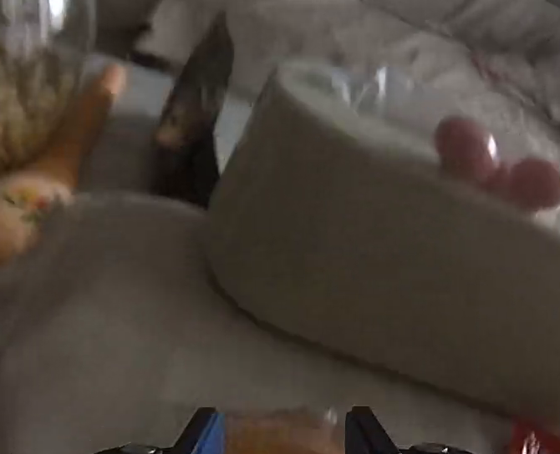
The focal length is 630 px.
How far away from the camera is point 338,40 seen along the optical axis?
130.0 centimetres

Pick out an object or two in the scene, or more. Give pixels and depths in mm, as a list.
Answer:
- gourd [29,194]: 417 mm

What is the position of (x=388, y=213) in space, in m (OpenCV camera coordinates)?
(0.041, -0.005, 0.235)

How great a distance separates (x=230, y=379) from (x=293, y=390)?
0.092ft

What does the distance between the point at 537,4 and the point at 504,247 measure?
1.883 metres

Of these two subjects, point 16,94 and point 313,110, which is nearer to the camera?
point 313,110

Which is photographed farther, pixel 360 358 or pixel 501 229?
pixel 360 358

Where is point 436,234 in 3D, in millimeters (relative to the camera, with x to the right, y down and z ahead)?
(61, 3, 237)

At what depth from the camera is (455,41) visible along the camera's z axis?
1.697 meters

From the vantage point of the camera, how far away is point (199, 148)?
505 millimetres

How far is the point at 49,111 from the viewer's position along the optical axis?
47.4 centimetres

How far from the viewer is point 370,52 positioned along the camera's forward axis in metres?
1.312

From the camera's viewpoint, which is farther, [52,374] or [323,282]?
[323,282]

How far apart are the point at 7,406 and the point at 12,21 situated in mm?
346

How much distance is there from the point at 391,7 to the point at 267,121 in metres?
1.724

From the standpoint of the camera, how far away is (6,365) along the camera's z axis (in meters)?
0.204

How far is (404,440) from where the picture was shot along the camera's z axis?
253mm

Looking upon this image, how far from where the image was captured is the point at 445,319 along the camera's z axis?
256 mm
